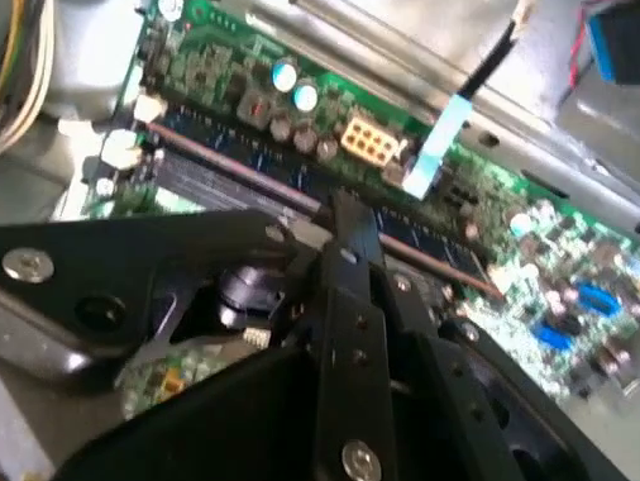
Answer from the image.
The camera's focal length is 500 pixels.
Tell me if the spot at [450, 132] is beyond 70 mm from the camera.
yes
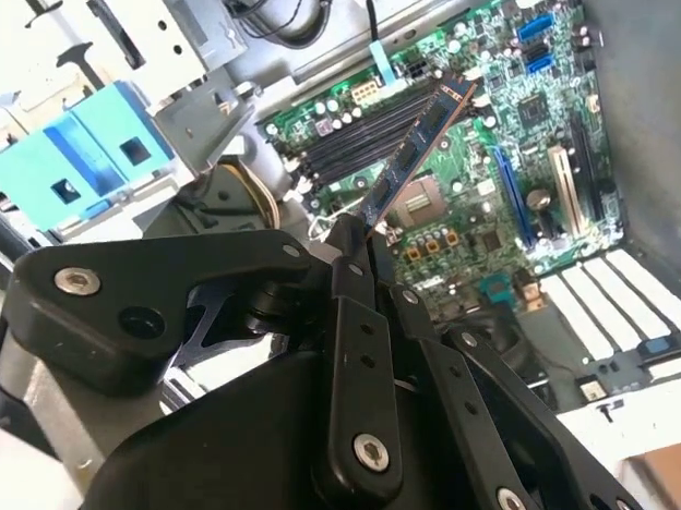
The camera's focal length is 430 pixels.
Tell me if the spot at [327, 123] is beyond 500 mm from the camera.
no
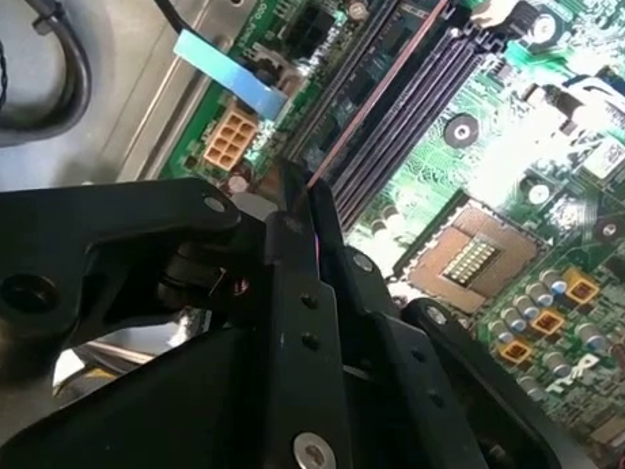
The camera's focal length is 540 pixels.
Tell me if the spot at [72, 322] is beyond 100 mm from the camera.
no
